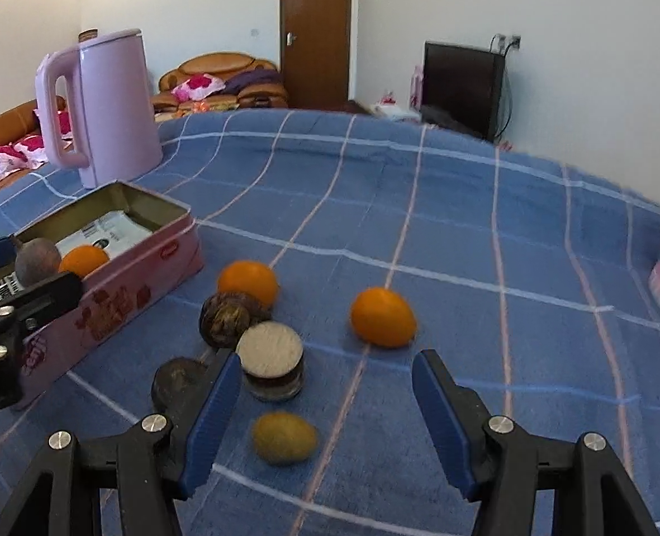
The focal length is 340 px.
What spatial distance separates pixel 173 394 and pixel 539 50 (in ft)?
5.49

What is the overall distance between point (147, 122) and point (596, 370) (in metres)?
0.57

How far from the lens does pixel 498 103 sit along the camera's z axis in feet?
4.25

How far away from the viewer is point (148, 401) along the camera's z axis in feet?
0.53

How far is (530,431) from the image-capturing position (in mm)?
149

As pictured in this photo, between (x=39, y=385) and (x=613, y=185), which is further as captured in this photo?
(x=613, y=185)

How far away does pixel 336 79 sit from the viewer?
392.4cm

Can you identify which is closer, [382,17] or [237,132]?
[237,132]

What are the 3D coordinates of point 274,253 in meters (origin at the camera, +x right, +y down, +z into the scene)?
(-0.045, -0.012, 0.277)

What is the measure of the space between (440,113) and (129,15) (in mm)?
3906

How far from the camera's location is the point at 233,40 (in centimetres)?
334.5

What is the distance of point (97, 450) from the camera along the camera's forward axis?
0.06 m

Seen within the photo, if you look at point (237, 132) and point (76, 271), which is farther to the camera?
point (237, 132)

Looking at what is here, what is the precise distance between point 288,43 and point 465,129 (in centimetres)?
306.5

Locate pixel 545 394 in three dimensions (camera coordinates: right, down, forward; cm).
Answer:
(12.9, 7.6, 16.6)

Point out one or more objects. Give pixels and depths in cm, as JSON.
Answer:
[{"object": "dark round fruit", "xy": [37, 259], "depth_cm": 20.3}, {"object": "small yellow-green fruit", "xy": [285, 437], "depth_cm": 13.5}]

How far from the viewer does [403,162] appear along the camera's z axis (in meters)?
0.36

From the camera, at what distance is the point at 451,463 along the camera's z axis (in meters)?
0.07
